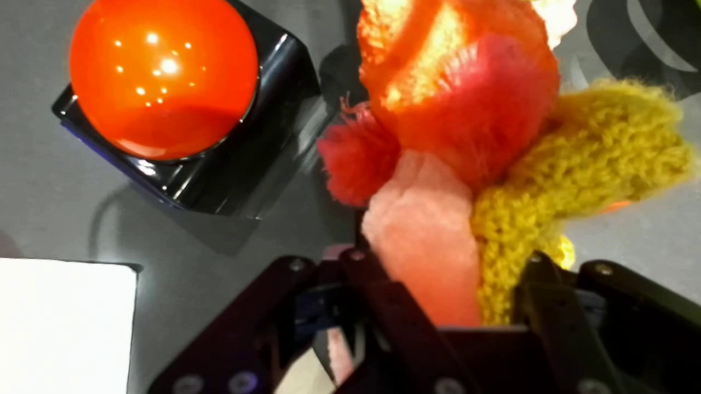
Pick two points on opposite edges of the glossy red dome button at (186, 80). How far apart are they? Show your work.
Actual span ≈ 8.4 cm
Endpoints: (71, 80), (257, 80)
Apparent span = 257 - 71 = 186 px
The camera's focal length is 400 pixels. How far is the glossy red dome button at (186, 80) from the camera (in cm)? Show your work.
Distance = focal length × actual span / apparent span = 400 × 8.4 / 186 = 18.1 cm
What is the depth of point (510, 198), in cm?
12.6
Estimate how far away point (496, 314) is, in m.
0.118
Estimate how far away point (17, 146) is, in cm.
29.2
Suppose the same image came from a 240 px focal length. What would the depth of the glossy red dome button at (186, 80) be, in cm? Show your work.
Distance = focal length × actual span / apparent span = 240 × 8.4 / 186 = 10.8 cm
